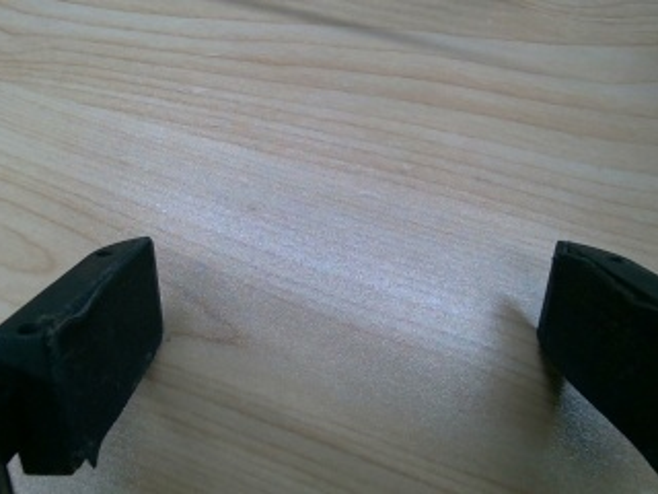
the spot at column 216, row 449 z-depth (centimeters): 9
lens-to-spot at column 332, row 190 distance (centimeters): 12
farther item, the spot at column 54, row 140 vs the spot at column 500, row 353: spot at column 54, row 140
measured depth of the spot at column 208, row 447 (centimeters): 9
the spot at column 54, row 140 / the spot at column 500, row 353 distance (centimeters): 13
the spot at column 319, row 385 depth estimate (centimeters): 10
